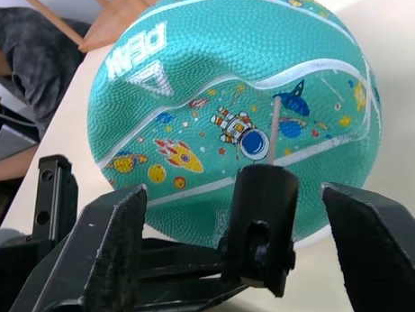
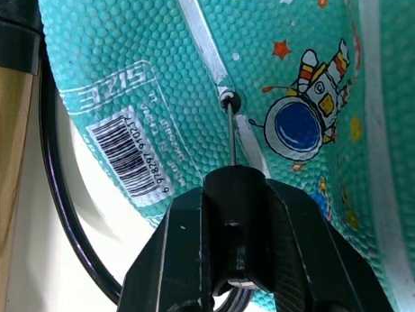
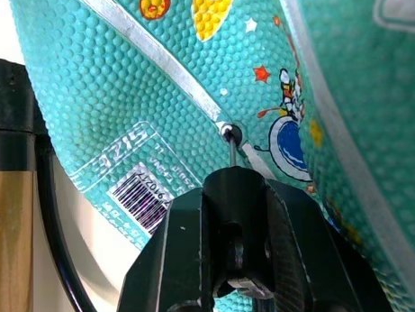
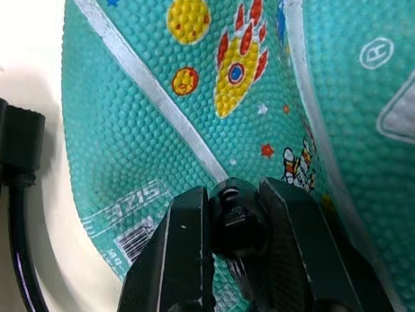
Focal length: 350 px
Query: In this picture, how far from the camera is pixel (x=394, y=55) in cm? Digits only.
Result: 6.3
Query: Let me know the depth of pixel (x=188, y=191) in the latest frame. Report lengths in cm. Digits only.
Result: 9.4
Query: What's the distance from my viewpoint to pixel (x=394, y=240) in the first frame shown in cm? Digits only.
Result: 6.6
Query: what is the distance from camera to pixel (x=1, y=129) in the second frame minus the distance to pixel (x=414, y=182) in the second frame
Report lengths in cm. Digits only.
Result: 4.8
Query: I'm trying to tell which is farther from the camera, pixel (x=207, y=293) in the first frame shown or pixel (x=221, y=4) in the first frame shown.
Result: pixel (x=221, y=4) in the first frame shown
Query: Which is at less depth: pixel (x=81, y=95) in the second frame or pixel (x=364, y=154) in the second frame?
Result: pixel (x=364, y=154) in the second frame
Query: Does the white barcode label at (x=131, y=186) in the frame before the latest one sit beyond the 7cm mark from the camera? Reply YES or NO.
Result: YES
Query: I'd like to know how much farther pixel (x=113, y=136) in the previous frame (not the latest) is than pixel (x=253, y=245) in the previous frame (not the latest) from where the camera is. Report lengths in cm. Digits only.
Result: 2.9
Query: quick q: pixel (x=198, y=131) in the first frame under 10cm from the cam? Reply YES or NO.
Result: NO
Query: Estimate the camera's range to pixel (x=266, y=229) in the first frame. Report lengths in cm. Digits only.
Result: 10.4
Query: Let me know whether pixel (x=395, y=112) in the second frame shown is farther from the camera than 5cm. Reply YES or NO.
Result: YES
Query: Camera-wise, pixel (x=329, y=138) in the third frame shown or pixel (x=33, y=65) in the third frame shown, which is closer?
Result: pixel (x=329, y=138) in the third frame shown
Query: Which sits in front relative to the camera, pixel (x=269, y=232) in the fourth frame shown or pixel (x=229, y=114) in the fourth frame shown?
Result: pixel (x=269, y=232) in the fourth frame shown
